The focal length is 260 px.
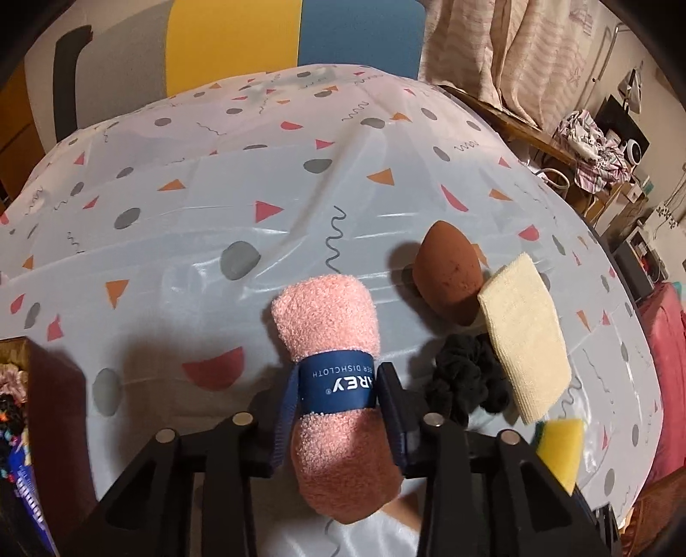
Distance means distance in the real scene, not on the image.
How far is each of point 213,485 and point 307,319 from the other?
0.303 ft

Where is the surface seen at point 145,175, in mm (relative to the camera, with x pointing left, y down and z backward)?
(227, -147, -225)

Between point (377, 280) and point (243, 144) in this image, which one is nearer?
point (377, 280)

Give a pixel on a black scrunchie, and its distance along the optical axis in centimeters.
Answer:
(465,388), 12.2 centimeters

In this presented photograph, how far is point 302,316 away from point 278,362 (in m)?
0.03

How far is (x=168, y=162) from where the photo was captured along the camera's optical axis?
0.26 metres

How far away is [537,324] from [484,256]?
0.305 feet

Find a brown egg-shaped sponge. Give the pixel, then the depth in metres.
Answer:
(448, 277), 0.150 metres

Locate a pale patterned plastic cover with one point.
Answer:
(215,172)

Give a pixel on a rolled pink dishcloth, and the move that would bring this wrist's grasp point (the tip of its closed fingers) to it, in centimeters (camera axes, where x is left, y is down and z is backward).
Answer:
[330, 326], offset (0.3, -2.2, 0.4)

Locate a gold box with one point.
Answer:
(13, 386)

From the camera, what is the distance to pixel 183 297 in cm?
14.8

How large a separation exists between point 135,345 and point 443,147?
1.319 feet

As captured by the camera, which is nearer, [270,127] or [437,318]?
[437,318]

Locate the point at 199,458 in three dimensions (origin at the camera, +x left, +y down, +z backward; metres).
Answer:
(0.042, 0.049, -0.062)

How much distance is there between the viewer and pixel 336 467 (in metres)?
0.09

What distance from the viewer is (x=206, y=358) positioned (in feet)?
0.44

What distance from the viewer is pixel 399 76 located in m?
0.43

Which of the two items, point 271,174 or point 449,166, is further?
point 449,166

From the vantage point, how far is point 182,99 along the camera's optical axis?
43.4cm

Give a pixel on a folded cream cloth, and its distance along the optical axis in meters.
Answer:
[525, 339], 0.138 meters

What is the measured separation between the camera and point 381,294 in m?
0.18

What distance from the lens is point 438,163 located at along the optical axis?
0.27 meters
